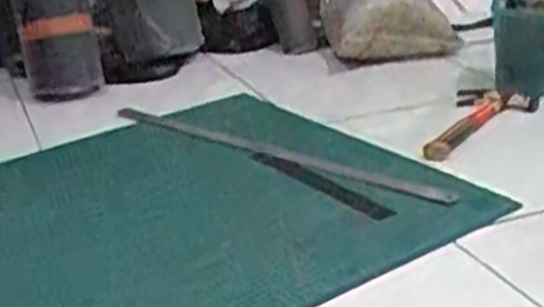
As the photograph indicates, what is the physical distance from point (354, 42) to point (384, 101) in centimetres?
14.4

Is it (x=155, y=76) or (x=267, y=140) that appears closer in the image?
(x=267, y=140)

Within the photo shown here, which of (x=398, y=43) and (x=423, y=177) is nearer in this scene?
(x=423, y=177)

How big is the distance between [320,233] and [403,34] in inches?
26.52

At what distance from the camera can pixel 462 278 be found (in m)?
0.856

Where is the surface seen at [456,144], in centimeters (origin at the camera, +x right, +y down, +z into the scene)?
(26.2, -1.3, 117.8)

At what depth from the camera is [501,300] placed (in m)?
0.823

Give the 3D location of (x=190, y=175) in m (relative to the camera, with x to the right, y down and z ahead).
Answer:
(-0.103, 0.027, 1.029)

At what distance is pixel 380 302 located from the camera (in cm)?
81.1

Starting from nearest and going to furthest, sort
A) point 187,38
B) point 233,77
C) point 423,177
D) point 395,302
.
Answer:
point 395,302
point 423,177
point 187,38
point 233,77

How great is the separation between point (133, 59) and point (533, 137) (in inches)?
29.24

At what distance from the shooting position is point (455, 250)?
926 millimetres

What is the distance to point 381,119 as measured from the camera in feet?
4.785

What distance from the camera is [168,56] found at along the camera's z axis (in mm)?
1607

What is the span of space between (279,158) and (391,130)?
389 millimetres

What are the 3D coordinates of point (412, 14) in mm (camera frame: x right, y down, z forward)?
(258, -256, 1523)

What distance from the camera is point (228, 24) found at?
167.5 cm

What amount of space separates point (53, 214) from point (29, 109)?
65.3 centimetres

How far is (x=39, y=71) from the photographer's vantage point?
1404mm

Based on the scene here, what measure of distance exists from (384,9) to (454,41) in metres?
0.155

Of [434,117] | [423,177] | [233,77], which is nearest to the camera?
[423,177]

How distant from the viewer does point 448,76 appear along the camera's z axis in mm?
1494

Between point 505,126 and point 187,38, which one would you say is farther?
point 187,38
